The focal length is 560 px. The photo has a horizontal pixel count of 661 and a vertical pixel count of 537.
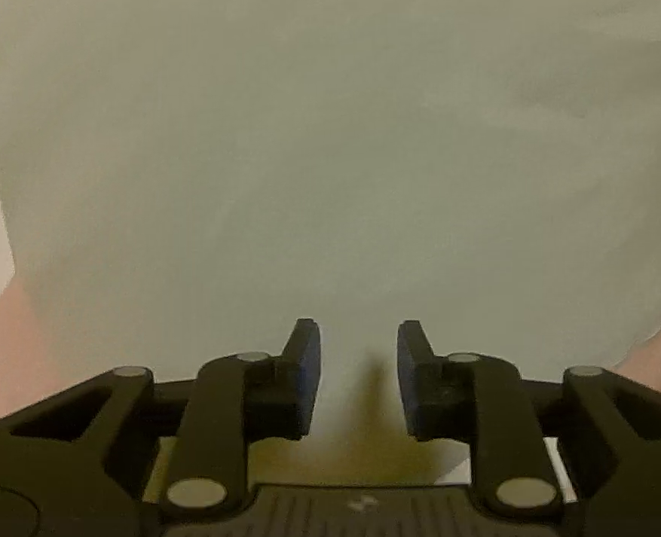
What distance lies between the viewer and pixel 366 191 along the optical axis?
8.89 inches

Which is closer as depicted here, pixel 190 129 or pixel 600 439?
pixel 600 439

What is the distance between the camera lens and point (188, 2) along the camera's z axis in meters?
0.23

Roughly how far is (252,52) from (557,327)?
0.18 metres

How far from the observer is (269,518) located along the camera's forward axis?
0.07 m

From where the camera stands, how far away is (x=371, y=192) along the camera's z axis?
0.23m

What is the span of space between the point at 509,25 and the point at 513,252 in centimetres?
10.8

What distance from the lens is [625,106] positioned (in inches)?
9.26

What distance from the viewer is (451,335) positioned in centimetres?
21.8

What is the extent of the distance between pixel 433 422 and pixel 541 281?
141 millimetres

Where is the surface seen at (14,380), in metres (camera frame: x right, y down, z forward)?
(-0.129, 0.048, 0.203)

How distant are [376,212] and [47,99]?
0.502 ft

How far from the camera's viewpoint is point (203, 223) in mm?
222

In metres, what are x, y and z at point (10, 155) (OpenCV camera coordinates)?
(-0.139, -0.045, 0.213)

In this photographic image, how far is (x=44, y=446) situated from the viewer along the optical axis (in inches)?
2.93

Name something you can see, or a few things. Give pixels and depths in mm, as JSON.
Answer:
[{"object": "pale green garment", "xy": [359, 77], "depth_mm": 234}]
